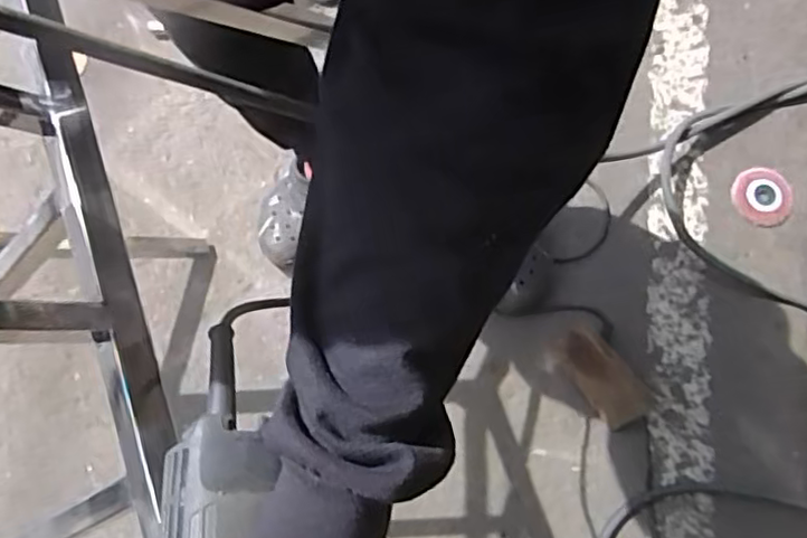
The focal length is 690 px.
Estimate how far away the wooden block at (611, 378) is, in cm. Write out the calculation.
Endpoints: (567, 331), (642, 419)
Physical size: about 16.7 cm
Apparent size = sqrt((642 - 567)^2 + (419 - 331)^2) = 116 px
Depth = focal length * physical size / apparent size = 690 * 16.7 / 116 = 99.3 cm
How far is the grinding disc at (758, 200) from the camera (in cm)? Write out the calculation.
Endpoints: (730, 196), (793, 196)
Physical size: about 9.7 cm
Apparent size = 793 - 730 = 63 px
Depth = focal length * physical size / apparent size = 690 * 9.7 / 63 = 106.2 cm
